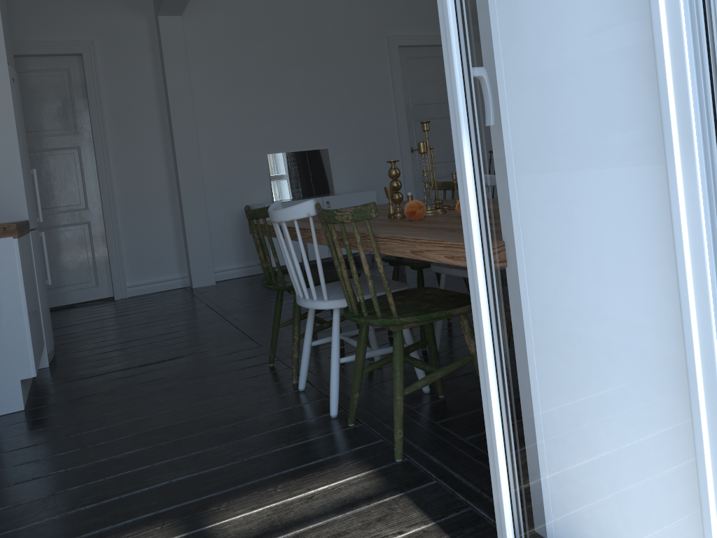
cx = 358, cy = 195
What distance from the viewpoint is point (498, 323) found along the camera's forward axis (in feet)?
46.9

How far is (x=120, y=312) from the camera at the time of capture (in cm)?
517

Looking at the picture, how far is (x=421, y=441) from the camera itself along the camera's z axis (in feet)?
6.75

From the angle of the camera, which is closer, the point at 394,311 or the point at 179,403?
the point at 394,311

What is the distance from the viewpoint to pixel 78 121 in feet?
19.2

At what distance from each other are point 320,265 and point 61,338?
2.93 m

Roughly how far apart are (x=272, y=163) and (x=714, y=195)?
5.91 metres

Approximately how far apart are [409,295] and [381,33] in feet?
17.5

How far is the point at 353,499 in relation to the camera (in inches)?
68.9

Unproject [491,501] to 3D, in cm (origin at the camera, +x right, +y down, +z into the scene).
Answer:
(36, 82, 166)

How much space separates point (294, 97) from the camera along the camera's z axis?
6.68m

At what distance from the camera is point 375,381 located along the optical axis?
8.92ft

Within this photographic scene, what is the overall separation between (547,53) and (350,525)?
50.0 ft

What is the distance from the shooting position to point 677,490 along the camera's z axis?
44.4 ft

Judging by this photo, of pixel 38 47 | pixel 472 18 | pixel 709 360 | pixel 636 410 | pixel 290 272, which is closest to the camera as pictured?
pixel 709 360

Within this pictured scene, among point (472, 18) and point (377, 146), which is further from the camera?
point (472, 18)

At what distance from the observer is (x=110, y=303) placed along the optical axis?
18.7 ft

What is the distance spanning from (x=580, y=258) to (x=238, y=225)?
11171mm

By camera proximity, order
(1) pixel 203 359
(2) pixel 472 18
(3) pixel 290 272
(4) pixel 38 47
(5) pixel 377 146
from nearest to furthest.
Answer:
(3) pixel 290 272, (1) pixel 203 359, (4) pixel 38 47, (5) pixel 377 146, (2) pixel 472 18

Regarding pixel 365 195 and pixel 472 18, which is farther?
pixel 472 18

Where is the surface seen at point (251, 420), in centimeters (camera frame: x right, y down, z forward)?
(-42, 89, 243)

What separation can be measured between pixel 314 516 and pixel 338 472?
0.80ft

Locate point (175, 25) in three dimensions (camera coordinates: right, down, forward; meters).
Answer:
(-1.78, -1.65, 5.98)
